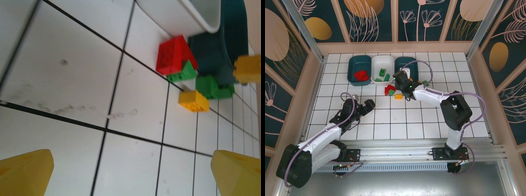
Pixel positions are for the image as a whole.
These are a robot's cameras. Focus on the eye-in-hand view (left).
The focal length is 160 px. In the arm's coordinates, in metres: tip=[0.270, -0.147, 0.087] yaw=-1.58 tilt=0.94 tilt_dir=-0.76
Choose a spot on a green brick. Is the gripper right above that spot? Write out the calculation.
Green brick: at (183, 73)
Going straight down, the gripper lands at: (74, 146)
Error right in the picture ≈ 0.145 m
Error up in the picture ≈ 0.096 m
Picture right, in the arm's axes = (cos(yaw), sin(yaw)) = (cos(-1.58), sin(-1.58)) = (-0.009, -1.000)
Picture up, in the arm's axes = (-sin(yaw), cos(yaw)) = (1.000, -0.009)
Move = error right × picture right + error up × picture up = 0.145 × (-0.009, -1.000) + 0.096 × (1.000, -0.009) = (0.095, -0.146) m
New position = tip + move = (0.270, -0.147) + (0.095, -0.146) = (0.365, -0.293) m
Distance to move = √(0.095² + (-0.146)²) = 0.174 m
Lined up (within 0.02 m)? 0.174 ≥ 0.02, so no
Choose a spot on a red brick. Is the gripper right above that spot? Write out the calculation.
Red brick: at (173, 55)
Going straight down, the gripper lands at: (74, 146)
Error right in the picture ≈ 0.122 m
Error up in the picture ≈ 0.117 m
Picture right, in the arm's axes = (cos(yaw), sin(yaw)) = (cos(-1.58), sin(-1.58)) = (-0.009, -1.000)
Picture up, in the arm's axes = (-sin(yaw), cos(yaw)) = (1.000, -0.009)
Move = error right × picture right + error up × picture up = 0.122 × (-0.009, -1.000) + 0.117 × (1.000, -0.009) = (0.116, -0.123) m
New position = tip + move = (0.270, -0.147) + (0.116, -0.123) = (0.386, -0.270) m
Distance to move = √(0.116² + (-0.123)²) = 0.169 m
Lined up (within 0.02 m)? 0.169 ≥ 0.02, so no
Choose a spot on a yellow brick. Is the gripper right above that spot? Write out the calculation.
Yellow brick: at (193, 101)
Going straight down, the gripper lands at: (74, 146)
Error right in the picture ≈ 0.177 m
Error up in the picture ≈ 0.058 m
Picture right, in the arm's axes = (cos(yaw), sin(yaw)) = (cos(-1.58), sin(-1.58)) = (-0.009, -1.000)
Picture up, in the arm's axes = (-sin(yaw), cos(yaw)) = (1.000, -0.009)
Move = error right × picture right + error up × picture up = 0.177 × (-0.009, -1.000) + 0.058 × (1.000, -0.009) = (0.056, -0.178) m
New position = tip + move = (0.270, -0.147) + (0.056, -0.178) = (0.326, -0.325) m
Distance to move = √(0.056² + (-0.178)²) = 0.187 m
Lined up (within 0.02 m)? 0.187 ≥ 0.02, so no
